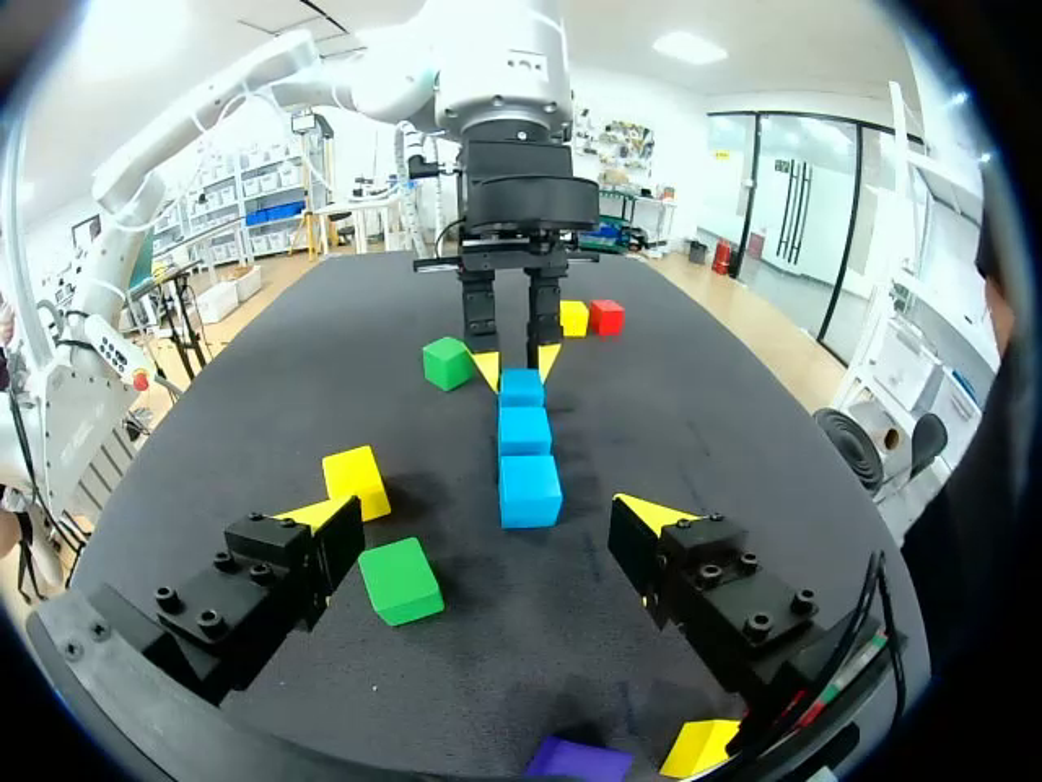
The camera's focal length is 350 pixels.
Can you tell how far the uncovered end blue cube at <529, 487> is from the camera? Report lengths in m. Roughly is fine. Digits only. 0.17
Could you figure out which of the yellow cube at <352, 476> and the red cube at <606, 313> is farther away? red cube
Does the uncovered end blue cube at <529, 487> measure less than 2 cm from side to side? No
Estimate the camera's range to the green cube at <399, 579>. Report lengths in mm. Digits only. 123
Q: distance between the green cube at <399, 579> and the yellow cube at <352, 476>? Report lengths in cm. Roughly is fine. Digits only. 6
